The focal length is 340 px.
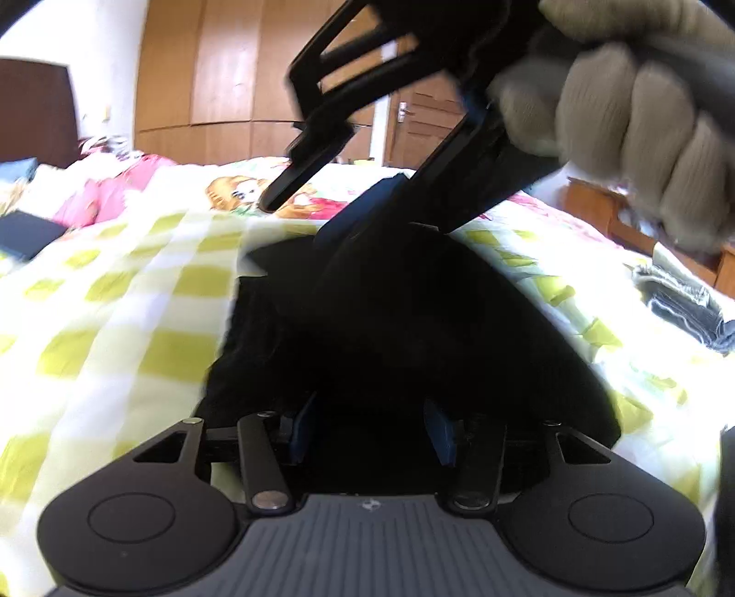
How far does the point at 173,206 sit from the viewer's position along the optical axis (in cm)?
50.4

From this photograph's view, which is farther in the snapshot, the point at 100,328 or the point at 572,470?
the point at 100,328

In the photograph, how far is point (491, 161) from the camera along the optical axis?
12.2 cm

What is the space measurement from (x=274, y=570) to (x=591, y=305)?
442 millimetres

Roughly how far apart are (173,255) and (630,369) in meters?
0.515

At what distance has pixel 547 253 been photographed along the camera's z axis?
54.1 cm

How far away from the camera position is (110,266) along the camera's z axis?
315 mm

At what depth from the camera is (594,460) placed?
6.9 cm

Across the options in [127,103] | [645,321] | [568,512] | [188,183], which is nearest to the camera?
[568,512]

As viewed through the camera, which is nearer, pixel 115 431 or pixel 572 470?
pixel 572 470

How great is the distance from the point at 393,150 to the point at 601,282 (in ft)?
8.305

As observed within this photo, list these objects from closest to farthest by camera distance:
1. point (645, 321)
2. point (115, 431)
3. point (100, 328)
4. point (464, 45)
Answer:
point (464, 45), point (115, 431), point (100, 328), point (645, 321)

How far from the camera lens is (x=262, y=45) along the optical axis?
1522mm

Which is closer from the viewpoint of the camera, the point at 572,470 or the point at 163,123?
the point at 572,470

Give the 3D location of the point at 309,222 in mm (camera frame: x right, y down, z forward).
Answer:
(-100, -158, 553)

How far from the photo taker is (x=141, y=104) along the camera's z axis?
1.486 metres

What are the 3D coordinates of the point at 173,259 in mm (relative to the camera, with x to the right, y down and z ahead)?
(-223, -66, 343)

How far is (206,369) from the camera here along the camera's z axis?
21.0cm

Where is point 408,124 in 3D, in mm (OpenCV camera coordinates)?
(328, -1599, 2500)

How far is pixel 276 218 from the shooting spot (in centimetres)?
57.2

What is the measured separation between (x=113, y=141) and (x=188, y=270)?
4.549 feet

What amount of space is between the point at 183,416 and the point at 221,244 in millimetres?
264

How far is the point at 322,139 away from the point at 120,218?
1.902ft
